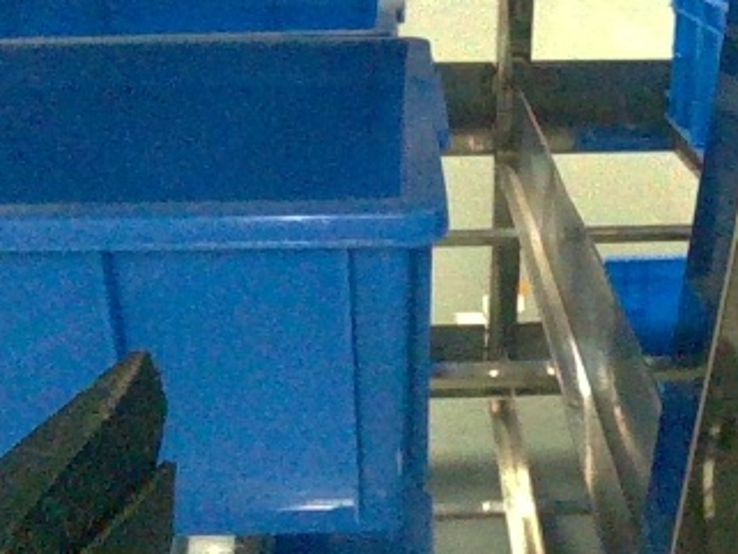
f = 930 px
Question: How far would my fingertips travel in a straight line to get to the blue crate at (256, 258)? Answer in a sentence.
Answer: The distance separating the blue crate at (256, 258) from the fingertips is 297 mm.

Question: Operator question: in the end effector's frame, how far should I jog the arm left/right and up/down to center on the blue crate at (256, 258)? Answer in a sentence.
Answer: To center the blue crate at (256, 258) on the tool axis, the gripper moves 94 mm left and 160 mm down.

